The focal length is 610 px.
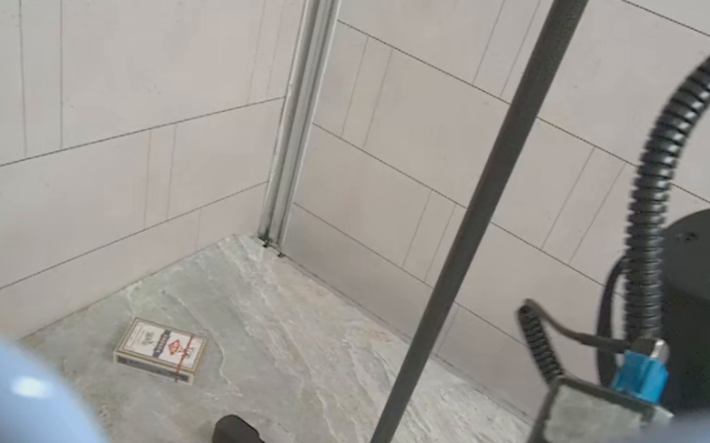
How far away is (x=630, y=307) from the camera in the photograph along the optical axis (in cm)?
18.5

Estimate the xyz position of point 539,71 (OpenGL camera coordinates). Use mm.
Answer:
(98, 72, -343)

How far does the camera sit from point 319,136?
932mm

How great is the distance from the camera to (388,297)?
0.931 metres

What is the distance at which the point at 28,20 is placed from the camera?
0.531 meters

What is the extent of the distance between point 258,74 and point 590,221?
0.456m

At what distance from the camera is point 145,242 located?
76.7cm

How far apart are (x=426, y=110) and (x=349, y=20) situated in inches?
6.15

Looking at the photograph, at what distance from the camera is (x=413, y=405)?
73.0 cm

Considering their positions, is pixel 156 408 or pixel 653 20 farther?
pixel 653 20

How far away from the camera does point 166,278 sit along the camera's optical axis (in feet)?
2.609

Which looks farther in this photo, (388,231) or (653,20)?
(388,231)

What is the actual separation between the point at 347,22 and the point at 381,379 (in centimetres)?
45.1

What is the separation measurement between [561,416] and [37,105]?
21.59 inches

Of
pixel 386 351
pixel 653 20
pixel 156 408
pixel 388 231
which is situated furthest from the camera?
pixel 388 231

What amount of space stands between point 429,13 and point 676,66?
291 millimetres

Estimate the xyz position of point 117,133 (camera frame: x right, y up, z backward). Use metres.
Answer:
(-0.253, 0.082, -0.661)

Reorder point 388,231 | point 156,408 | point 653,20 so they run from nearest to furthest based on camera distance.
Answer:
point 156,408 → point 653,20 → point 388,231

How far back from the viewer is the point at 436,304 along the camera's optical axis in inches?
16.74

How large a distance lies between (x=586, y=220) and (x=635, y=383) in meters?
0.622

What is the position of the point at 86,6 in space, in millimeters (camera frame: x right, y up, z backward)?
(-242, 174, -573)

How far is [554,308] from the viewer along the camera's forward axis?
0.798 meters
